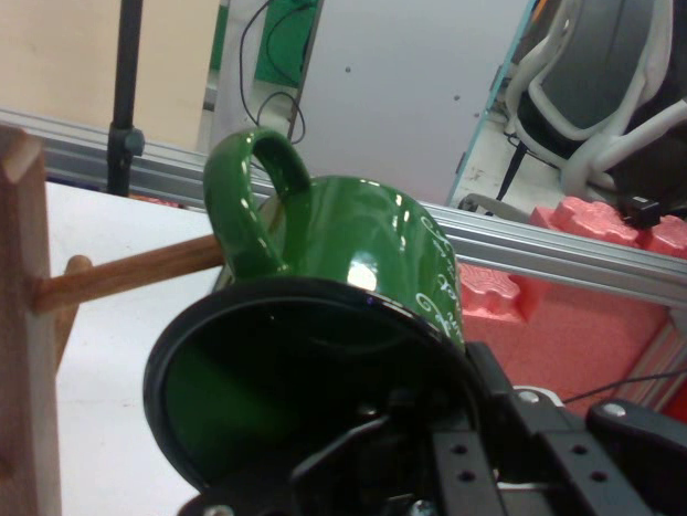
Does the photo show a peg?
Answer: Yes.
